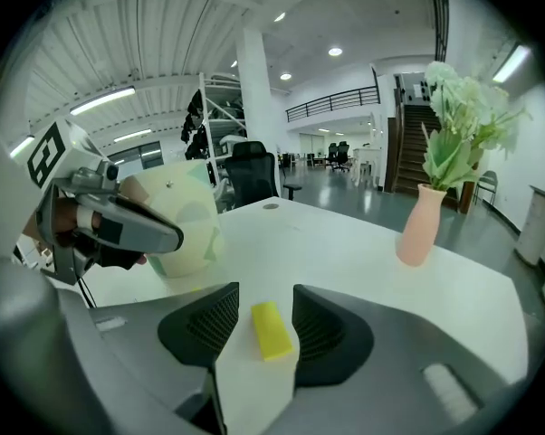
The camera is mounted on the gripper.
pixel of the long yellow block:
x=272, y=330
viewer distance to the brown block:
no brown block in this image
camera proximity the spot at x=358, y=193 vs the spot at x=253, y=335:
the spot at x=253, y=335
